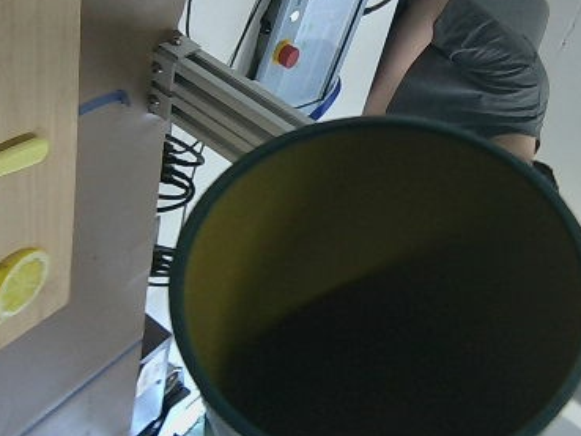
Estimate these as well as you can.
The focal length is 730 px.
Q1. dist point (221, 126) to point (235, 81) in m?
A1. roughly 0.037 metres

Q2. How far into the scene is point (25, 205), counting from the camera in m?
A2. roughly 0.536 metres

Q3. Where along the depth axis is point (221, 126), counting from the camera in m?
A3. roughly 0.569 metres

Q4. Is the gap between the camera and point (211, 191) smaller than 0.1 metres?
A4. nope

